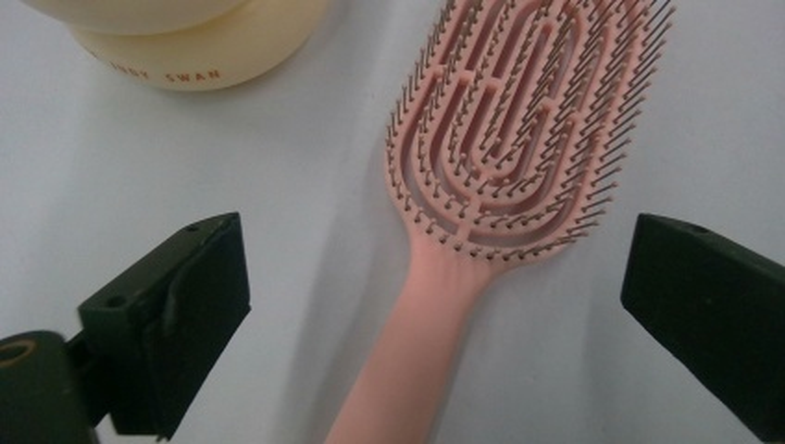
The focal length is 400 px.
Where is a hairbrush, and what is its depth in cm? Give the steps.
Pixel: (515, 111)
Edges: (387, 183), (569, 245)
Size in the image = √((569 - 387)² + (245 - 183)²) = 192 px
Physical size ≈ 6.3 cm
Distance from the camera = focal length × physical size / size in the image = 400 × 6.3 / 192 = 13.1 cm
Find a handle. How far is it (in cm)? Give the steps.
Pixel: (391, 406)
Edges: (378, 340), (450, 370)
Size in the image = √((450 - 378)² + (370 - 340)²) = 78 px
Physical size ≈ 2.3 cm
Distance from the camera = focal length × physical size / size in the image = 400 × 2.3 / 78 = 11.8 cm
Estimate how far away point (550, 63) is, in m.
0.14
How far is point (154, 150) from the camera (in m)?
0.15
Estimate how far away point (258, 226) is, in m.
0.15
